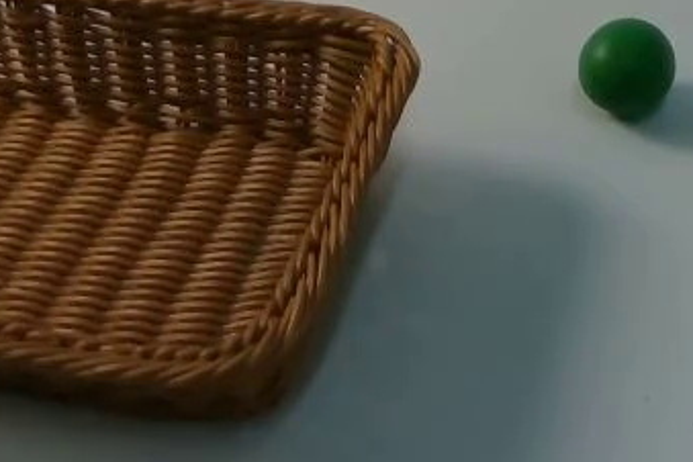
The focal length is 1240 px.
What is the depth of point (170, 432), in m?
0.47
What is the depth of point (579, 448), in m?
0.45
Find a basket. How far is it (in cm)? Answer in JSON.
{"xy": [103, 180], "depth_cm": 54.5}
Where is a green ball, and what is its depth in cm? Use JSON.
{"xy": [626, 58], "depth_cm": 54.7}
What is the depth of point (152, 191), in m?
0.54
